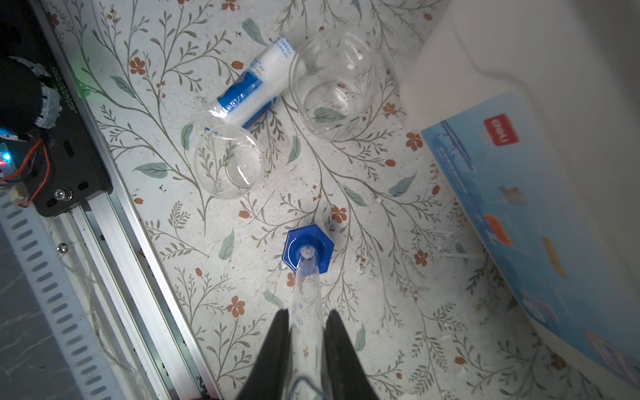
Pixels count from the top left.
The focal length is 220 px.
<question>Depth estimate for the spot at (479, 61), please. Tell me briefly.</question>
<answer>Approximately 105 millimeters.</answer>
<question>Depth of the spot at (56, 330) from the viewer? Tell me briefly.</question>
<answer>Looks like 225 millimeters.</answer>
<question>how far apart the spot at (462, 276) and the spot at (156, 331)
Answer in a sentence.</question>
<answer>The distance is about 306 millimeters.</answer>
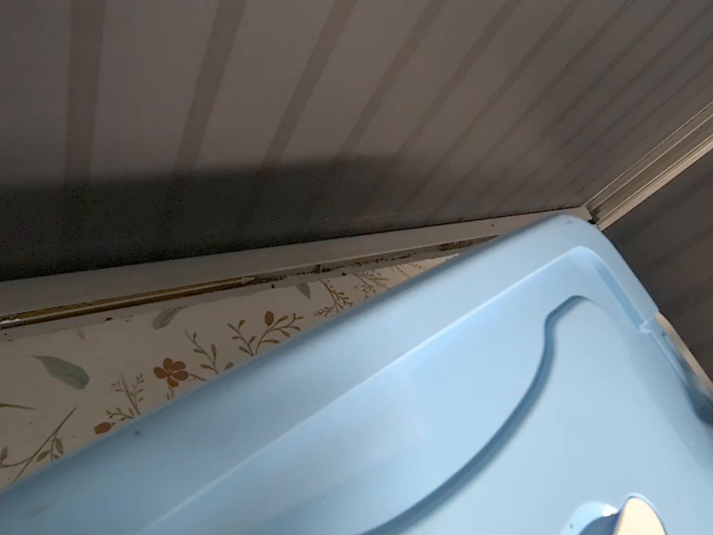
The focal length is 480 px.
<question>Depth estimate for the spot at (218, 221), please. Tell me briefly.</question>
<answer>Approximately 358 millimeters.</answer>
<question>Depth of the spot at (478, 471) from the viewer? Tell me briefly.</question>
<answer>Looks like 150 millimeters.</answer>
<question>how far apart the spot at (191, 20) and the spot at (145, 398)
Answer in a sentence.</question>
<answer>The distance is about 190 millimeters.</answer>
